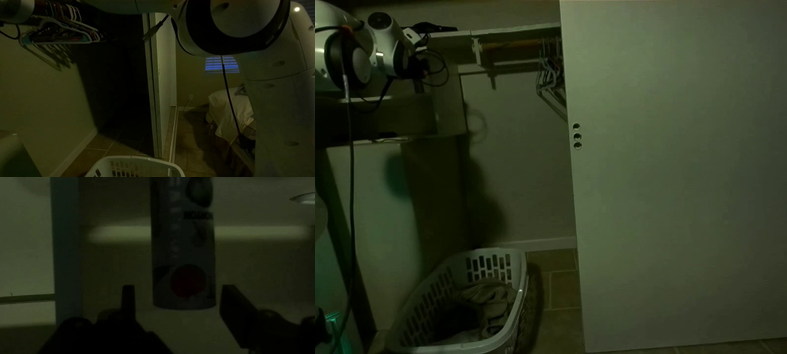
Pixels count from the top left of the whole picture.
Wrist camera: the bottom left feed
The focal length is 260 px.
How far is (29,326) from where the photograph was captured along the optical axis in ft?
1.504

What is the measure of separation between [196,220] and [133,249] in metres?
0.363

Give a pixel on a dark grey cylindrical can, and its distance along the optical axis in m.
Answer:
[182,227], 0.155 m

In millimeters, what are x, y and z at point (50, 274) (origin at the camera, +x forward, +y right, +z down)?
(493, -207, 17)

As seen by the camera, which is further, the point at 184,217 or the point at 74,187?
the point at 184,217

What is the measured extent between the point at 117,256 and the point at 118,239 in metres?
0.033

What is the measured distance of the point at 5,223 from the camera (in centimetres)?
46.7

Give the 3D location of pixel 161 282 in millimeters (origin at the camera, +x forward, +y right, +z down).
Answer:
(162, 2, 10)

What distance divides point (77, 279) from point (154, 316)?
0.412 metres

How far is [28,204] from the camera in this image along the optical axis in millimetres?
477

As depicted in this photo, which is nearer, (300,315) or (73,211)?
(73,211)

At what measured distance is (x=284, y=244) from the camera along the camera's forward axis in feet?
1.995

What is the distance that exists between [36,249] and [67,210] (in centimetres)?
41.0

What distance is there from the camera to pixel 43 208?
0.485 meters

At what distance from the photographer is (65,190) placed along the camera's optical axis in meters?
0.120

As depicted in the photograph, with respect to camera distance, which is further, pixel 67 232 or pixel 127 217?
pixel 127 217

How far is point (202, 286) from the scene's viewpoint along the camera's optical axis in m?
0.158

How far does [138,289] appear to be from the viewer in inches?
20.31
